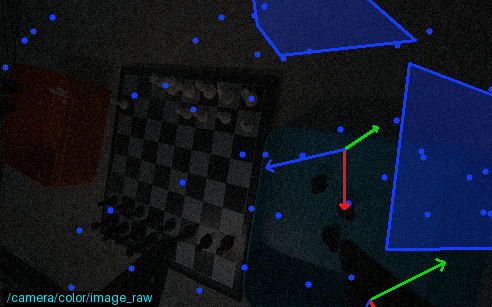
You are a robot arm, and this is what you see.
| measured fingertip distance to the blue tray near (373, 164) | 6.9 inches. |
